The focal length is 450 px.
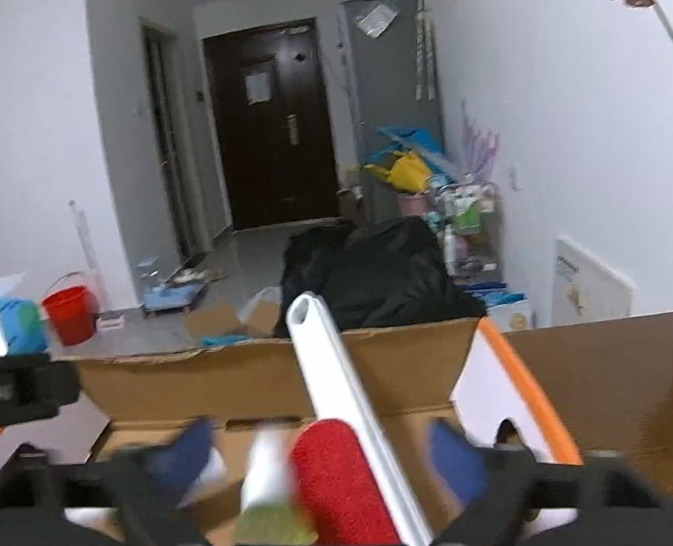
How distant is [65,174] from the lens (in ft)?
7.55

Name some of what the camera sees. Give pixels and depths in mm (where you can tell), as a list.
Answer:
- red lint roller (340, 486): 184 mm
- green spray bottle (271, 510)
- long white handle (334, 366): 250 mm

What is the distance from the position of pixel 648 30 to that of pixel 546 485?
0.96 meters

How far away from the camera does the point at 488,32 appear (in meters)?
1.54

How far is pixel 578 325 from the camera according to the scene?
0.40 m

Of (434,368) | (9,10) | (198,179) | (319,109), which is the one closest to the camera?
(434,368)

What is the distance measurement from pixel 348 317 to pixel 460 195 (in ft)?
2.44

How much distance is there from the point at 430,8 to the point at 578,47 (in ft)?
5.87

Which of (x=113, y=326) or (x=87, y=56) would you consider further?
(x=113, y=326)

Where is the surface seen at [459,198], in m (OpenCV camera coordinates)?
(0.483, -0.298, 1.708)

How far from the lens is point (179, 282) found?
2833mm

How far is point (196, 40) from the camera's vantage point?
4.03 m

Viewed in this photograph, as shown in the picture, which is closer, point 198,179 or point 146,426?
point 146,426

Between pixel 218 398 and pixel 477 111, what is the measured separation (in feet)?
6.44

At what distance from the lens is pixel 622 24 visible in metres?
0.70

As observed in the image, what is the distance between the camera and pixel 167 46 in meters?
3.43

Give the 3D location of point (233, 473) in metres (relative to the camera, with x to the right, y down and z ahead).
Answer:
(-0.069, 0.133, 0.272)

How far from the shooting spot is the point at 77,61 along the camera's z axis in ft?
6.89
